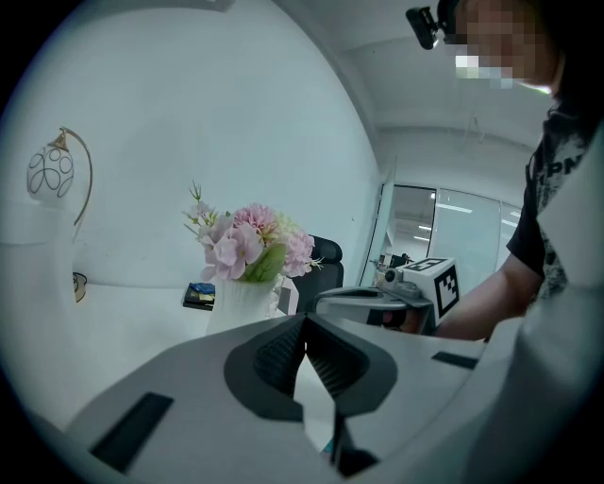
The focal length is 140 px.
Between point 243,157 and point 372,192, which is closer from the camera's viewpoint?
point 243,157

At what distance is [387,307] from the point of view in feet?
0.464

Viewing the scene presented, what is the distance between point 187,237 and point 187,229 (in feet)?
0.100

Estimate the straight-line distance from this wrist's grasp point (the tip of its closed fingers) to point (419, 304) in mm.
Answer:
128

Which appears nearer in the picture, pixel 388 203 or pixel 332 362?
pixel 332 362

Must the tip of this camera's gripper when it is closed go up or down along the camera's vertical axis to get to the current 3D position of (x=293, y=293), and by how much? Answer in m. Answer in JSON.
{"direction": "down", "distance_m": 0.119}

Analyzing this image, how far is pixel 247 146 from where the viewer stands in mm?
508

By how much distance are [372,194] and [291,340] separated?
2.231 m

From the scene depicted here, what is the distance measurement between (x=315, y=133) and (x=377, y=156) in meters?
2.011

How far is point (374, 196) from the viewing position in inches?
79.28

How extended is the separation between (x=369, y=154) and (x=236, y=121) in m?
1.737

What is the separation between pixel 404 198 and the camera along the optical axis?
242.7cm

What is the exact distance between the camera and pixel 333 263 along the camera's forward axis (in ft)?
3.347

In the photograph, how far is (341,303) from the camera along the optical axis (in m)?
0.150

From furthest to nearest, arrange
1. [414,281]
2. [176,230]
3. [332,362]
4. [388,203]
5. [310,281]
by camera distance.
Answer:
1. [388,203]
2. [310,281]
3. [176,230]
4. [414,281]
5. [332,362]

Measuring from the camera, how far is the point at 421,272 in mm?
147

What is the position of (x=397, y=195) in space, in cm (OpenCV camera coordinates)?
(181.1, -90.8, 236.3)

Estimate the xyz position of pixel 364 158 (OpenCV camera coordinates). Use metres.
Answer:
(0.734, -1.006, 1.478)

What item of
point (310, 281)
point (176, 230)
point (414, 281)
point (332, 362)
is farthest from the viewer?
point (310, 281)

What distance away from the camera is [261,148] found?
56.1 centimetres

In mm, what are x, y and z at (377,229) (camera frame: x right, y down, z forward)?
(1240, -222, 2199)

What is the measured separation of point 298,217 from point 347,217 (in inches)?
29.11

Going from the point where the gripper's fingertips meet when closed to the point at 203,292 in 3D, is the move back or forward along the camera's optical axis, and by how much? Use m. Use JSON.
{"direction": "forward", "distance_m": 0.306}

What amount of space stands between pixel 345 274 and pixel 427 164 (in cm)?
218.9

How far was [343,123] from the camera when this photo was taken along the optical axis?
1.009m

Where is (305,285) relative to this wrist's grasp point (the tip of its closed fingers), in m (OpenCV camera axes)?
(0.005, 0.200, 0.719)
